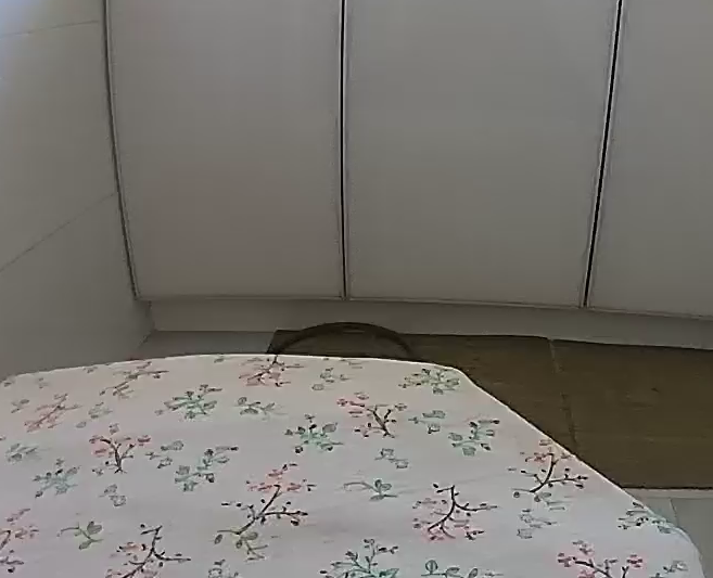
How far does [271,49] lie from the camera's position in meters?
0.983

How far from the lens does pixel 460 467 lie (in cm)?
45.3

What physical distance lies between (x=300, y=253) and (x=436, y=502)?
2.420ft

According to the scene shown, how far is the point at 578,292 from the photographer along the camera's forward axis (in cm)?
106.8

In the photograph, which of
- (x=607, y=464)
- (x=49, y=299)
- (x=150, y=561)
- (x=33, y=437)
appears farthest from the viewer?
(x=49, y=299)

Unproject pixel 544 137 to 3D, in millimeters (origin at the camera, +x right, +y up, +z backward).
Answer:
(274, 237, -975)

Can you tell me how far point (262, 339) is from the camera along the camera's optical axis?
1.194 meters

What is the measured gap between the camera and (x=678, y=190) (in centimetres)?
96.7

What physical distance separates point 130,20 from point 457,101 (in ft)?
1.783

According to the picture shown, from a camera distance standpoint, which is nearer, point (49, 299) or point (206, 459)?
point (206, 459)

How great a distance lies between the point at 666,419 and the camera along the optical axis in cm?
91.6

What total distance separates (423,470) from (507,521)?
0.246ft

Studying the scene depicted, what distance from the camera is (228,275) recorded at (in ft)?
3.790

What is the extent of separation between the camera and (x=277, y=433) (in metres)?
0.486

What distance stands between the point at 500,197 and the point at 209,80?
496 millimetres

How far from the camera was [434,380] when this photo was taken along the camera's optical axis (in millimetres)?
552

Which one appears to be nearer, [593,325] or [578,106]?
[578,106]

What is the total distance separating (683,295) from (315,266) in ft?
2.036

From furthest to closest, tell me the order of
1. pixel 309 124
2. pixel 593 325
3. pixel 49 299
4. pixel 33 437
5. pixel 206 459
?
pixel 593 325
pixel 309 124
pixel 49 299
pixel 33 437
pixel 206 459

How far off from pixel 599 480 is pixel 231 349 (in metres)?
0.829

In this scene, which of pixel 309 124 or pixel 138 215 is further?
pixel 138 215

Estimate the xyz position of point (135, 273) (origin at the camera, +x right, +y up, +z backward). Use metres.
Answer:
(-0.404, 0.040, -1.178)

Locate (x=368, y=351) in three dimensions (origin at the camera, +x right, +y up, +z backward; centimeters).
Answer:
(2.0, -10.5, -112.7)
